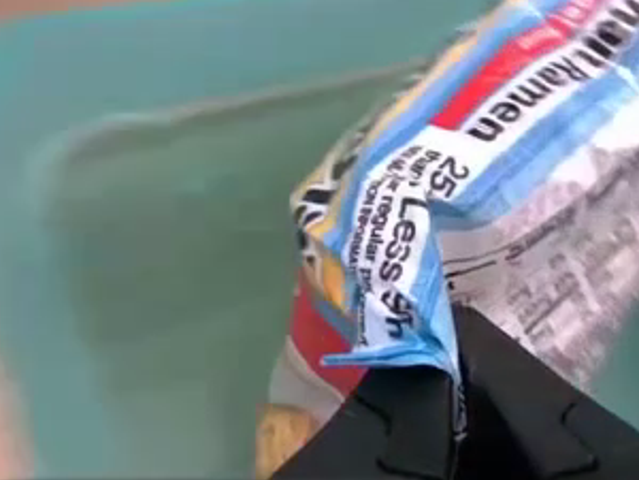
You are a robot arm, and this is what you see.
The depth of the surface at x=390, y=331 is 8.5 cm.
Seen from the camera, the surface at x=469, y=344 lies at a depth of 8.9 cm.
Of the surface at x=527, y=442 and the surface at x=258, y=126, the shallower in depth is the surface at x=527, y=442.
The real-world distance between the surface at x=527, y=442 and the surface at x=390, y=331 is approximately 2.5 cm.
From where the picture was taken, the surface at x=135, y=240 is about 17.3 cm away.
